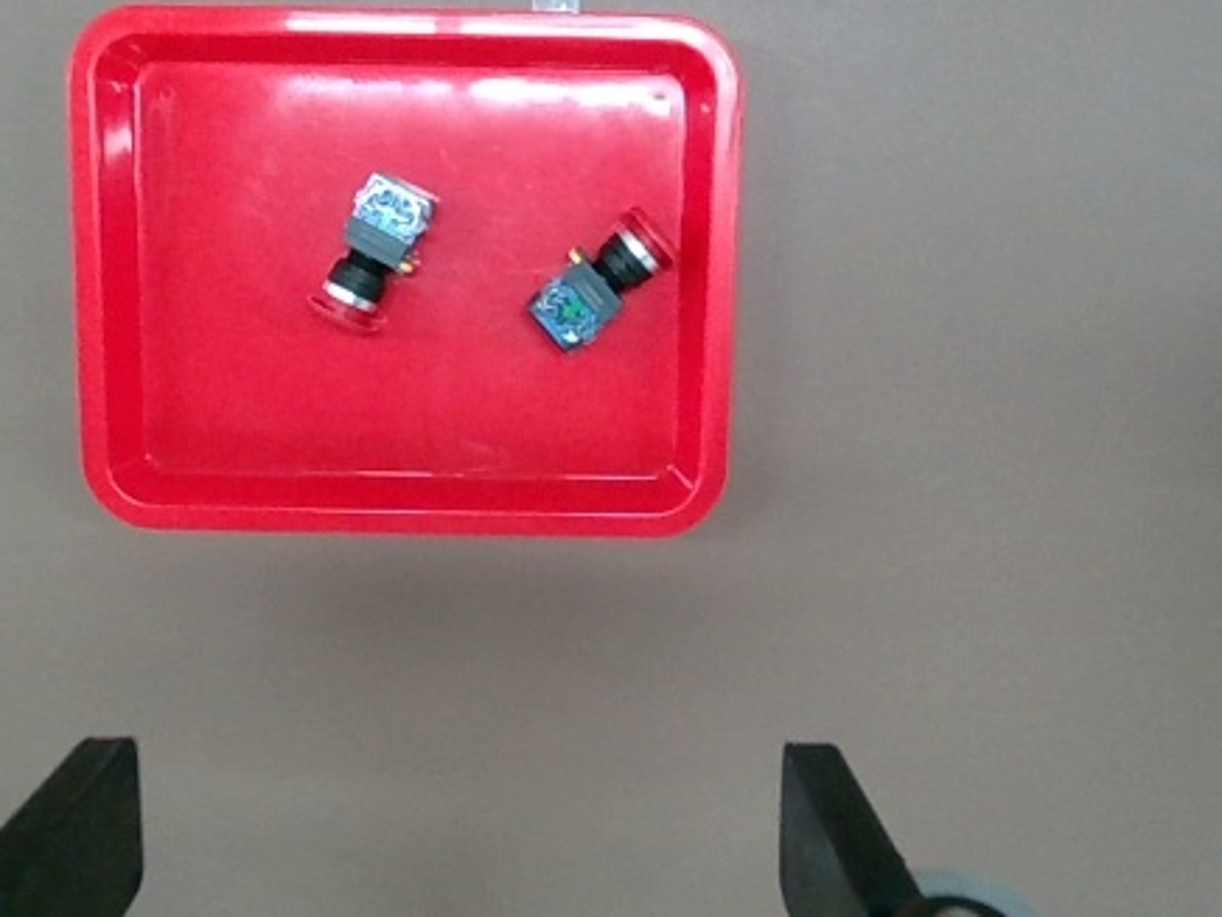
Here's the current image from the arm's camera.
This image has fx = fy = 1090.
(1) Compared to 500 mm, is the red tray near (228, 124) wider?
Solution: nope
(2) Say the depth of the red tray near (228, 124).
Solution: Depth: 56 cm.
